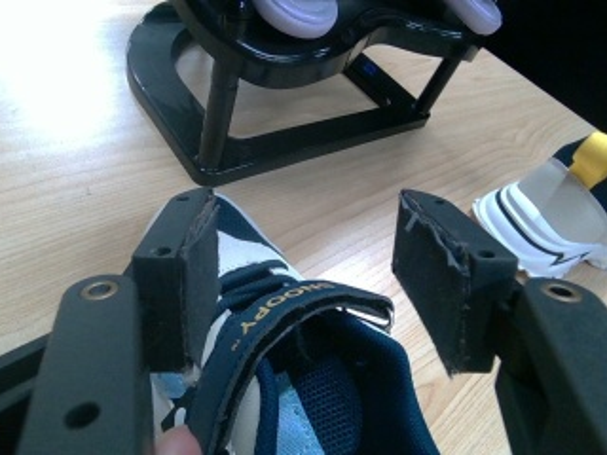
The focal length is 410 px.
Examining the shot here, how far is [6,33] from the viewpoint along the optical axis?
1.055 feet

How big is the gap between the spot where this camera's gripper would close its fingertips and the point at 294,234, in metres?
0.17

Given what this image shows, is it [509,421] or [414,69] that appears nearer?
[509,421]

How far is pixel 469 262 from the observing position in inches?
3.23

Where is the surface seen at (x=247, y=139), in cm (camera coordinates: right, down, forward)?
(-4.4, -6.8, 31.5)

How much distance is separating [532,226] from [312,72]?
204 millimetres

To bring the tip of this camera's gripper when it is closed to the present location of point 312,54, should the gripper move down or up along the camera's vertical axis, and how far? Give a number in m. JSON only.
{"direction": "up", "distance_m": 0.100}

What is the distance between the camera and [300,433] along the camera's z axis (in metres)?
0.15

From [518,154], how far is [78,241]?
0.44 metres

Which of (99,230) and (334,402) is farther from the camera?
(99,230)

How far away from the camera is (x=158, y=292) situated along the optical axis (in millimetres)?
77

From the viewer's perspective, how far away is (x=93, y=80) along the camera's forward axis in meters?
0.32

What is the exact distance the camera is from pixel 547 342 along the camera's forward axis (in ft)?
0.21

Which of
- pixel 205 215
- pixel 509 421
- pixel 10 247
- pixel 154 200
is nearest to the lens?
pixel 509 421

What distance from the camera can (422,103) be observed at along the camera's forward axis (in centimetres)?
41.9

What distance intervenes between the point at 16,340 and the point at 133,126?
173mm

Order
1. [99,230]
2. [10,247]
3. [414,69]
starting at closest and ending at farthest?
[10,247] < [99,230] < [414,69]

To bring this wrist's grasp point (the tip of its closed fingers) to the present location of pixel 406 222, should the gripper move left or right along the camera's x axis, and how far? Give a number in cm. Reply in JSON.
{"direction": "right", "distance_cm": 2.4}

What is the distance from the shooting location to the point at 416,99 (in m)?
0.44

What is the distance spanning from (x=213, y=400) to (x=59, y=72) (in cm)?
30.5

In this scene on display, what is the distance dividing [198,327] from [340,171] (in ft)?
0.89

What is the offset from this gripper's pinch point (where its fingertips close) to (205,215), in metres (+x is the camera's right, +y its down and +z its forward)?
(-0.027, -0.005, -0.016)

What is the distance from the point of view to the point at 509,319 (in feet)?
0.26

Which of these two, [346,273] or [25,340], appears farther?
[346,273]

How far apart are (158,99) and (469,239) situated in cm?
28.5

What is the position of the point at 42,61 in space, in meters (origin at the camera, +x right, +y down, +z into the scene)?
(-0.208, -0.132, 0.314)

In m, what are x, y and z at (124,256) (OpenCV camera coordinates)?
(-0.104, 0.017, 0.233)
